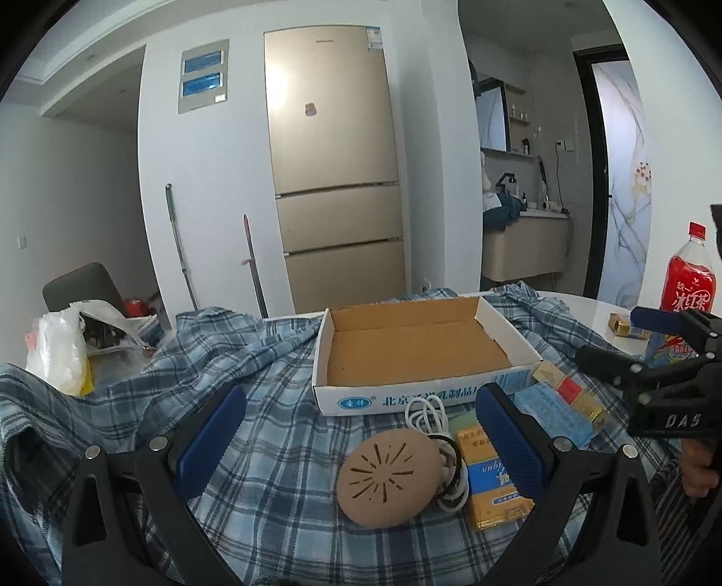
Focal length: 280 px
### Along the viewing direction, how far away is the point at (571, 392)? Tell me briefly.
The z-distance from the camera to the point at (571, 392) is 18.7 cm.

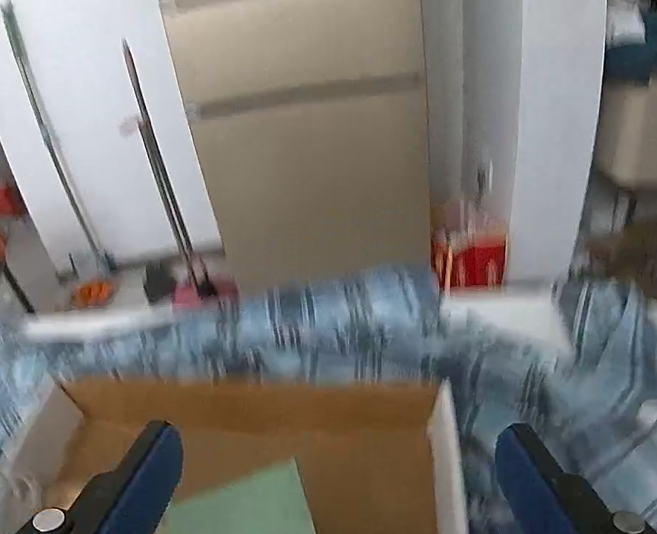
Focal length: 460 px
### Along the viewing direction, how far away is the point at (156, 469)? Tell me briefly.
The z-distance from the camera to the point at (156, 469) is 8.8 cm.

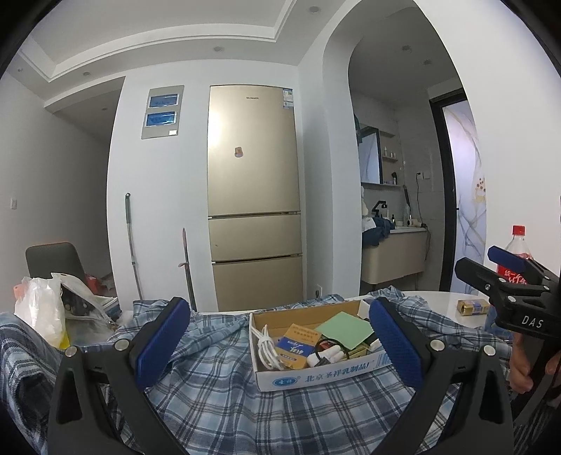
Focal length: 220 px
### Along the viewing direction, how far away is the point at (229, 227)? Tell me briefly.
The z-distance from the camera to the point at (229, 227) is 114.0 cm.

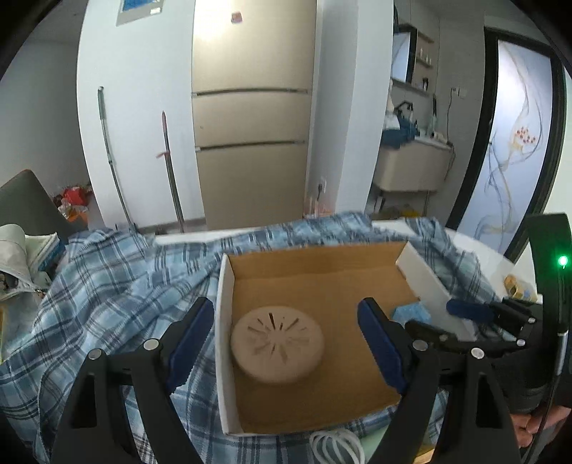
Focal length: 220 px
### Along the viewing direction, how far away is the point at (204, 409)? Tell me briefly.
The z-distance from the camera to the point at (204, 409) is 12.8 cm.

